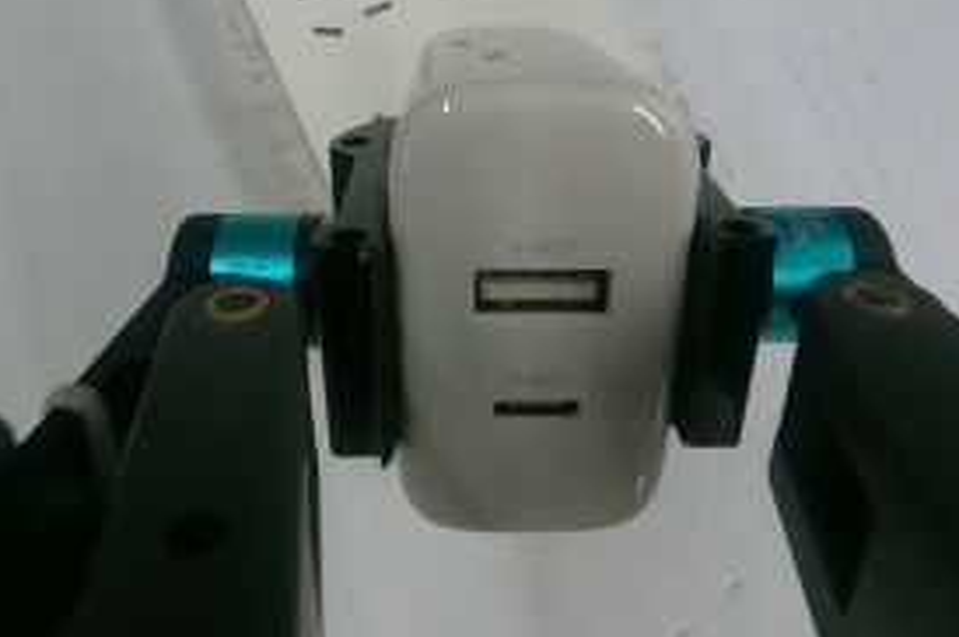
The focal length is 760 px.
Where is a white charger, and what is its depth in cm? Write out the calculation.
Position in the image: (547, 166)
Opposite edges: (397, 280), (684, 280)
Size in pixels = 684 - 397 = 287 px
Real size ~ 3.2 cm
Distance from the camera = focal length * real size / size in pixels = 760 * 3.2 / 287 = 8.5 cm
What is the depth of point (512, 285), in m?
0.083
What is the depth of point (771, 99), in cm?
23.0
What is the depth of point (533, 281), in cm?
8.3
